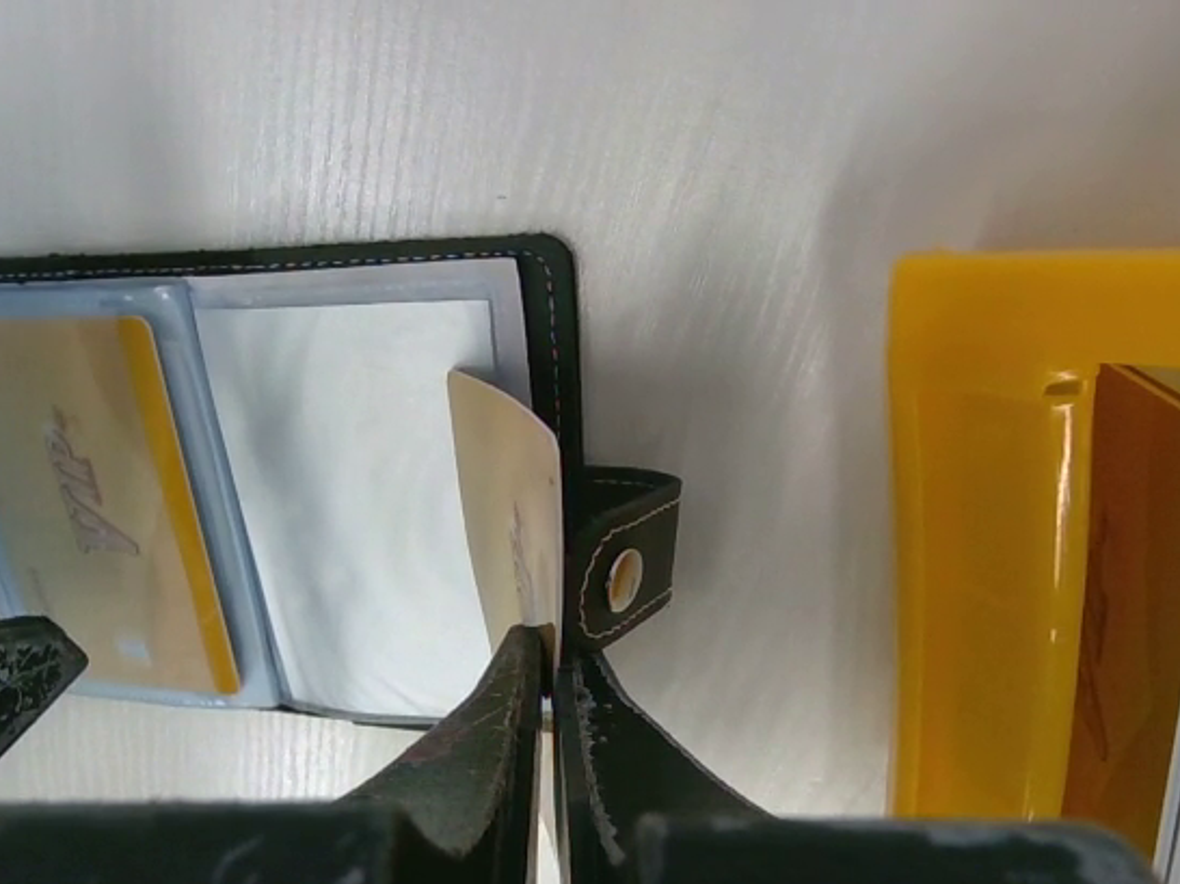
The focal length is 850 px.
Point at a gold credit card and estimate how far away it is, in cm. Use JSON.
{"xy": [61, 400], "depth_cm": 17.0}
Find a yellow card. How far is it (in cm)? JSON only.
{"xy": [506, 448], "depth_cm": 14.6}
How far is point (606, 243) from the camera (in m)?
0.141
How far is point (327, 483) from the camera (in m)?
0.164
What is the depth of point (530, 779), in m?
0.082
